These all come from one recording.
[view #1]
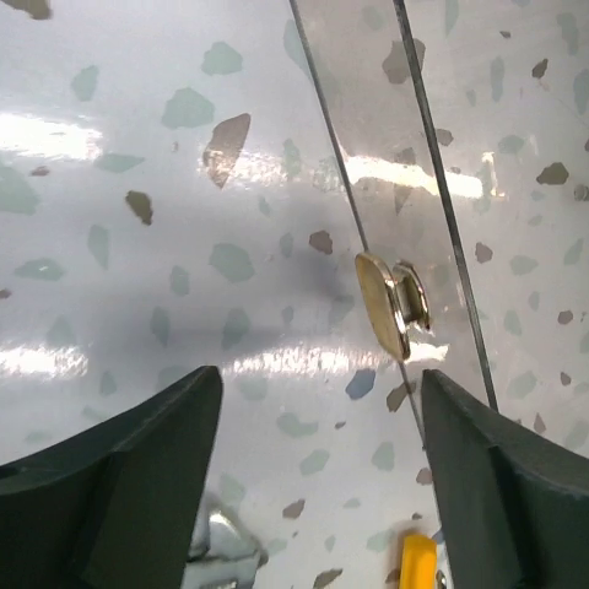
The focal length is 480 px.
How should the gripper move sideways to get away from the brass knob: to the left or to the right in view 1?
Left.
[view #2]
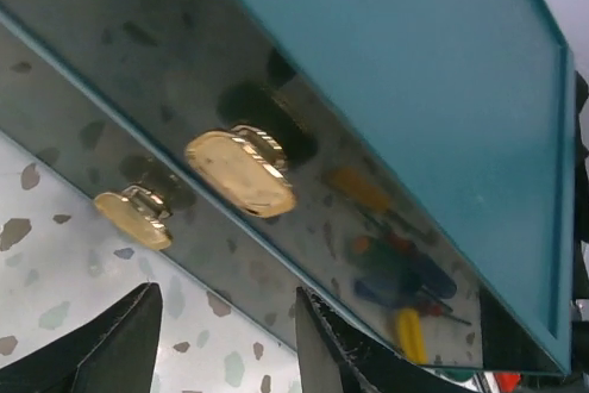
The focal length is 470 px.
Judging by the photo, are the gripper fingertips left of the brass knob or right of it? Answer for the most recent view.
Right.
